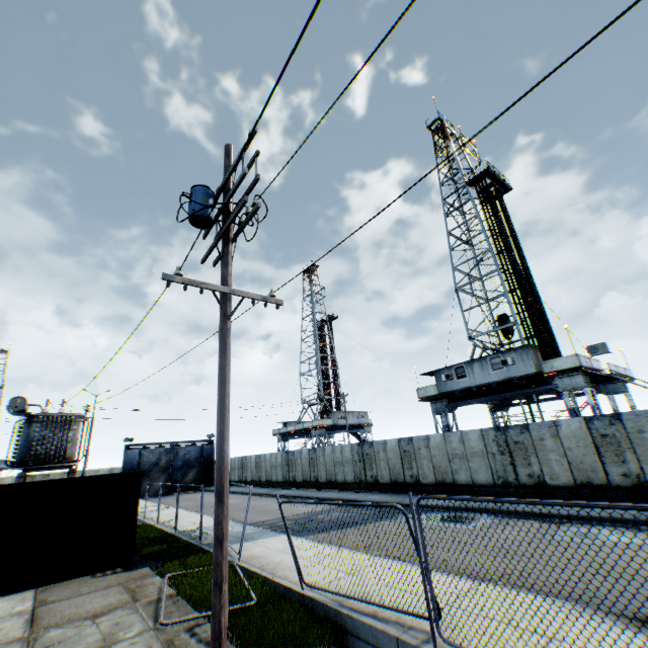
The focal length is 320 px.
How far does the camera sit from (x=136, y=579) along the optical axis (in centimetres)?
973

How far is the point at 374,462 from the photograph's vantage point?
24.0 metres

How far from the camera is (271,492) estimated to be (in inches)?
1165

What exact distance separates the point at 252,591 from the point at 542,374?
1989 cm

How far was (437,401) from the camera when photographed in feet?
85.6

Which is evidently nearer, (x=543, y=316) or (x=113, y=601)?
(x=113, y=601)

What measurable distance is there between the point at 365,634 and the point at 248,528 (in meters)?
11.0

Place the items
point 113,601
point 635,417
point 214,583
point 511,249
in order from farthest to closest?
point 511,249
point 635,417
point 113,601
point 214,583

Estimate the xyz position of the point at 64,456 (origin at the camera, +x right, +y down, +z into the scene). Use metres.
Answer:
(-14.79, 7.53, 18.45)

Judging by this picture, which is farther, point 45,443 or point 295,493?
point 295,493

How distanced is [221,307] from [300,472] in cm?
2891

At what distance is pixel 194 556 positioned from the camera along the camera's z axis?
11375 mm

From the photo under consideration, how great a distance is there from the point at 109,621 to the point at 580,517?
15.0 m

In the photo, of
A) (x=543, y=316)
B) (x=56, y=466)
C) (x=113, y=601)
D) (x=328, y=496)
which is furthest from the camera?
(x=543, y=316)

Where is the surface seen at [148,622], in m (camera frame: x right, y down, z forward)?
(-3.77, 6.41, 6.96)

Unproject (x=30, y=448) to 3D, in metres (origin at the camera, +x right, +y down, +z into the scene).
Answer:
(-16.06, 6.79, 17.75)

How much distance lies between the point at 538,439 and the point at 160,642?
663 inches

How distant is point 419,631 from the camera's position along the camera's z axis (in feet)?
18.5

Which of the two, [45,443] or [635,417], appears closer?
[635,417]

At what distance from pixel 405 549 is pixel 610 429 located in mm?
10534

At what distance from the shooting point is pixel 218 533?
15.5 ft

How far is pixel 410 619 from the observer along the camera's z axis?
606 cm

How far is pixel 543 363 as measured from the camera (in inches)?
808
